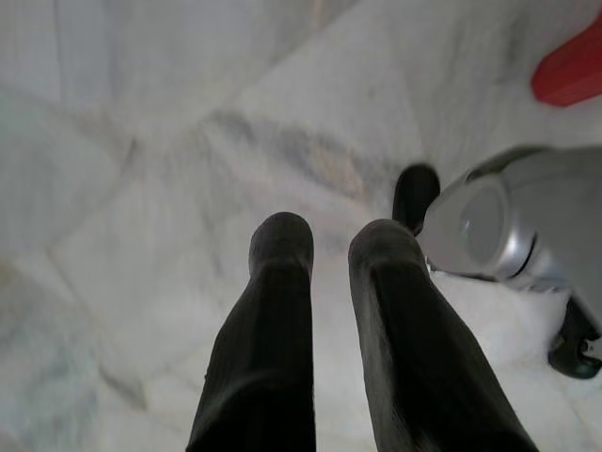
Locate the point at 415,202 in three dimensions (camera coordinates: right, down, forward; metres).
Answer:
(0.173, -0.035, 0.591)

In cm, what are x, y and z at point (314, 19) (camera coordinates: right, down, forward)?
(1.8, -33.4, 61.4)

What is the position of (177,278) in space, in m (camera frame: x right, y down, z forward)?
(-0.232, 0.097, 0.701)

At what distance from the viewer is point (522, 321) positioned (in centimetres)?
63.0

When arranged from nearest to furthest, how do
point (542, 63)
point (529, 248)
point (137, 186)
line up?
point (529, 248)
point (542, 63)
point (137, 186)

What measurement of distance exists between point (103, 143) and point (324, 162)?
40.4 cm

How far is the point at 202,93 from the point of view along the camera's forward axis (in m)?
0.65

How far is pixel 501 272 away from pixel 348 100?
17.26 inches

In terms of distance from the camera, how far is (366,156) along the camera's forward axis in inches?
24.75

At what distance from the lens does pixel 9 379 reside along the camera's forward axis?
2.592ft

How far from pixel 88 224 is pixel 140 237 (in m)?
0.11

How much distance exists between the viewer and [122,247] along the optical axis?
709 millimetres

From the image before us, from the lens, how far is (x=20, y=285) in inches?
29.79

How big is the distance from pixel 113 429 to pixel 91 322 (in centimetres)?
22.5

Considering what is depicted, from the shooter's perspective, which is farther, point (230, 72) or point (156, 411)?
point (156, 411)

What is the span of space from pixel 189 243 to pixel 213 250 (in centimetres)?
4.7

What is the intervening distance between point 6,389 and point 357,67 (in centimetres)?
94.6

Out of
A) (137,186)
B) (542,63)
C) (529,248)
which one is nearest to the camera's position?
(529,248)

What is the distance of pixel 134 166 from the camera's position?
686 mm

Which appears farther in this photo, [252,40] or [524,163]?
[252,40]

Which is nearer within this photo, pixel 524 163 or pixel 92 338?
pixel 524 163

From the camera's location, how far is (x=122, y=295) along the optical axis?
0.72 metres

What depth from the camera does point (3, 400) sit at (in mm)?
799
